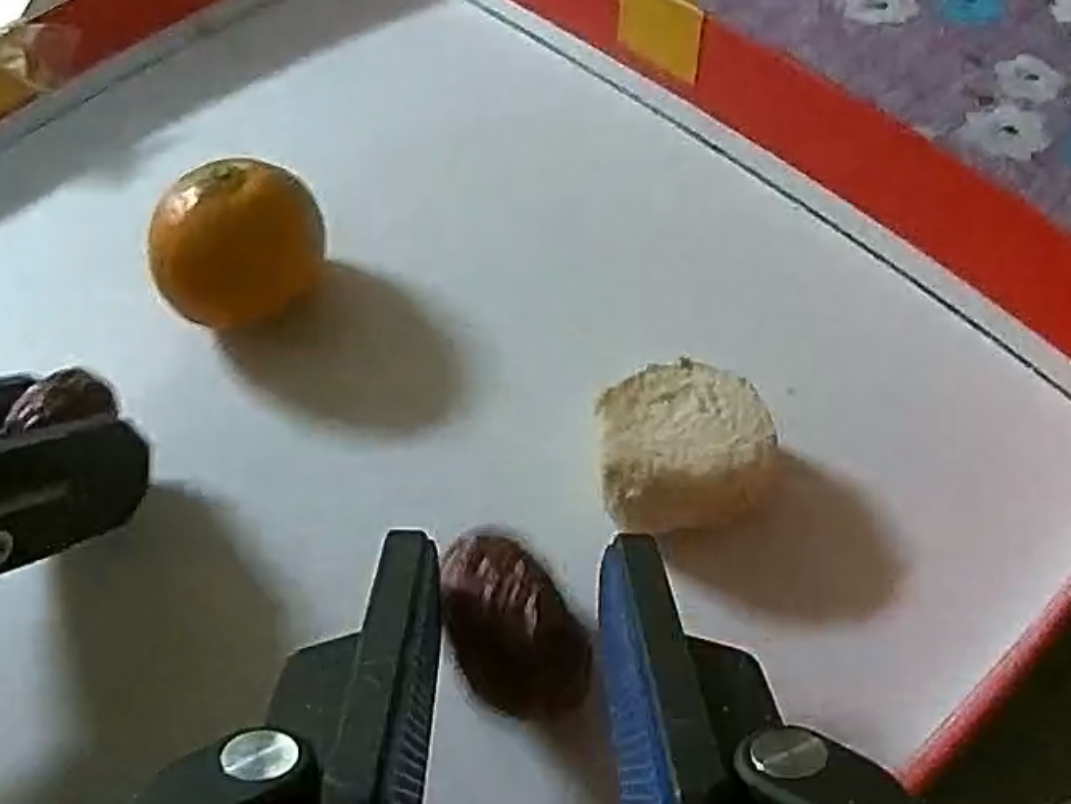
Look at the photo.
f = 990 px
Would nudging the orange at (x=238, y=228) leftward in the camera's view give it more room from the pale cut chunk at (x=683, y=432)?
yes

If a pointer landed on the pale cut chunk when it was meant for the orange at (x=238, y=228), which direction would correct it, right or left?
left

